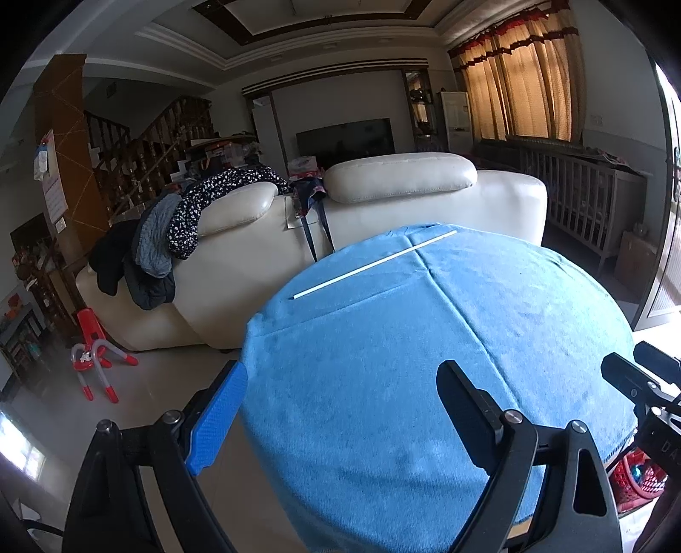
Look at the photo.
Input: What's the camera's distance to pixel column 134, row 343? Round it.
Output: roughly 134 cm
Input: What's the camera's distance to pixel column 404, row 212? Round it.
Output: roughly 83 cm
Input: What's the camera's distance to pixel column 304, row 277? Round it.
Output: roughly 71 cm
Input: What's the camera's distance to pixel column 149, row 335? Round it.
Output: roughly 128 cm
